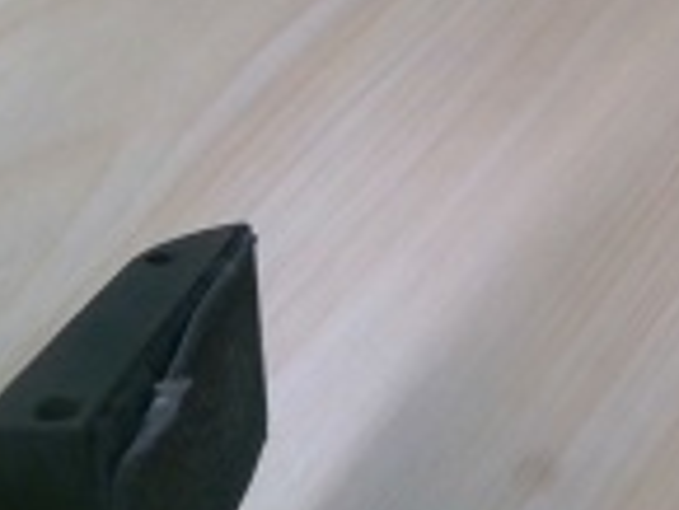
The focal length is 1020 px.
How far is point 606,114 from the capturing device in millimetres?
179

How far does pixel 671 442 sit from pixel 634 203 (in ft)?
0.140

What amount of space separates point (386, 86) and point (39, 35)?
60 millimetres

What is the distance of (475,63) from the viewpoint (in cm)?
18.4

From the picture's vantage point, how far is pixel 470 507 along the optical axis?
146 millimetres

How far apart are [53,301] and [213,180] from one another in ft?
0.102

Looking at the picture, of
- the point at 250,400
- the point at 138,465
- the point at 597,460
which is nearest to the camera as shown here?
the point at 138,465

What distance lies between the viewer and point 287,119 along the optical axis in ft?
0.581

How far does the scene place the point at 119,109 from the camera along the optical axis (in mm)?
177

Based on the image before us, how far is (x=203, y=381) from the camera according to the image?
0.087m

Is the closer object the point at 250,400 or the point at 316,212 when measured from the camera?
the point at 250,400

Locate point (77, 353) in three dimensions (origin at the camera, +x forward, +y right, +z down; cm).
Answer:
(7.7, -1.8, 0.7)

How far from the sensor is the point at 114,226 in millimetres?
167

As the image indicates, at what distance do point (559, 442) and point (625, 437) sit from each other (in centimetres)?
1.0

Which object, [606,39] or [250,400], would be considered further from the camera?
[606,39]

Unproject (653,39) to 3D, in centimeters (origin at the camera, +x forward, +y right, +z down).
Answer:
(18.8, 6.0, -4.1)

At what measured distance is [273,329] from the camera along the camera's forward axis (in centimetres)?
15.9

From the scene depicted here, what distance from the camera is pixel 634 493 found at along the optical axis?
0.146m

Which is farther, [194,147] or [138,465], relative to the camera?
[194,147]

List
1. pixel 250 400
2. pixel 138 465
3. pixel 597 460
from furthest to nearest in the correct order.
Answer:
pixel 597 460 > pixel 250 400 > pixel 138 465

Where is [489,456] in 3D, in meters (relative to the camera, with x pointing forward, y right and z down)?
(0.149, 0.022, 0.030)

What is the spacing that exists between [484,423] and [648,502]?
2.7 cm
